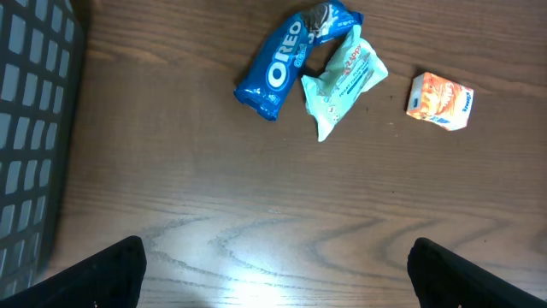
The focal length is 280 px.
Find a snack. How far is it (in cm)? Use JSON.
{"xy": [355, 69], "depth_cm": 31.4}
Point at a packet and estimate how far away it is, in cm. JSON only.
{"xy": [323, 22], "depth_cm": 31.4}
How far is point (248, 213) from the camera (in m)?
0.34
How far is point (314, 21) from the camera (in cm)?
31.4
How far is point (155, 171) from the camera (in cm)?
32.9
